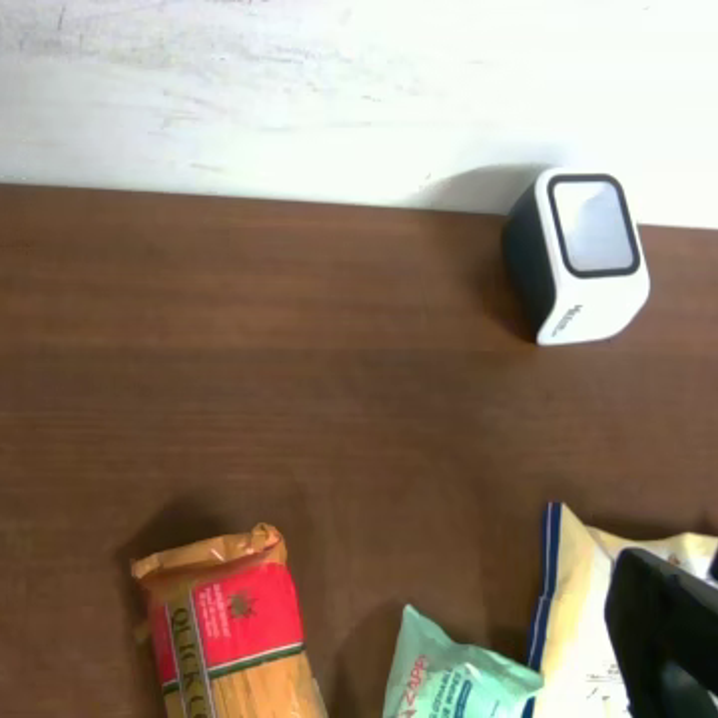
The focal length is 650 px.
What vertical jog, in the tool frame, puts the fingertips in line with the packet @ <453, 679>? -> down by 24.3 centimeters
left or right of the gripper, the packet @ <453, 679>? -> right
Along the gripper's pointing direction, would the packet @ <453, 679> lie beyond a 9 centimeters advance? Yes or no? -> yes
